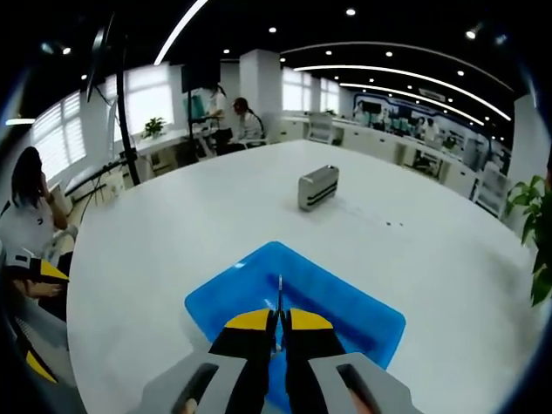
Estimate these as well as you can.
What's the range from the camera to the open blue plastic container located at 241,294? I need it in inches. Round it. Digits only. 7
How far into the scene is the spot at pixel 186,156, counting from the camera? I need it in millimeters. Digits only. 2241
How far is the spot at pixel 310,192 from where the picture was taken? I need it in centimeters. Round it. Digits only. 33
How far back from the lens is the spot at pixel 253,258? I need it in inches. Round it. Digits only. 7
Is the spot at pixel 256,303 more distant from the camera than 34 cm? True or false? False.
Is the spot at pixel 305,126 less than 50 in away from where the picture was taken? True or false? False.
